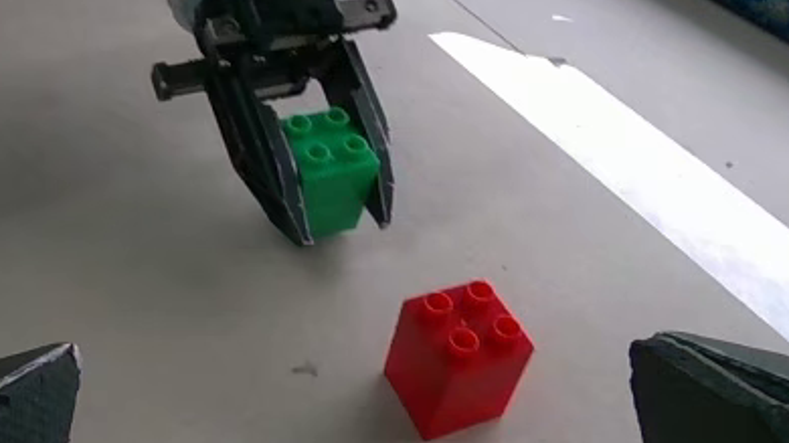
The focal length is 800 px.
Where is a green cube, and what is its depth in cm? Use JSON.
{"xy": [334, 172], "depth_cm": 26.8}
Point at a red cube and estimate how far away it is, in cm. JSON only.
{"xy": [460, 357], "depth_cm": 21.7}
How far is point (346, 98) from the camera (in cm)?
28.9
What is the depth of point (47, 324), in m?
0.260
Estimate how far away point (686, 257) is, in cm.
31.1
